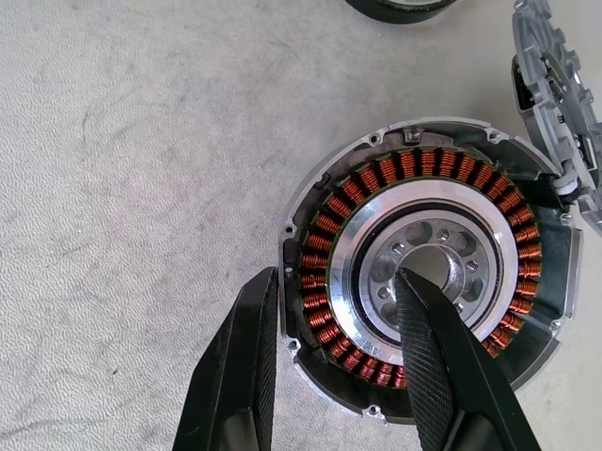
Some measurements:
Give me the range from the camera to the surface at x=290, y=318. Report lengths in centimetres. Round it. 11 cm
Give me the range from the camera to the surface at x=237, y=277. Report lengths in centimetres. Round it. 14 cm
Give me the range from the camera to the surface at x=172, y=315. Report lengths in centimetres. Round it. 13 cm
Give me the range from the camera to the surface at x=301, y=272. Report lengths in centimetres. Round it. 11 cm
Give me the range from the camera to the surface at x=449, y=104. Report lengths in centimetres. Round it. 17 cm
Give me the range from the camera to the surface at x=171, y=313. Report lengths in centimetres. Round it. 13 cm
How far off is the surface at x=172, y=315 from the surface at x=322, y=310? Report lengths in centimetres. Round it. 6 cm
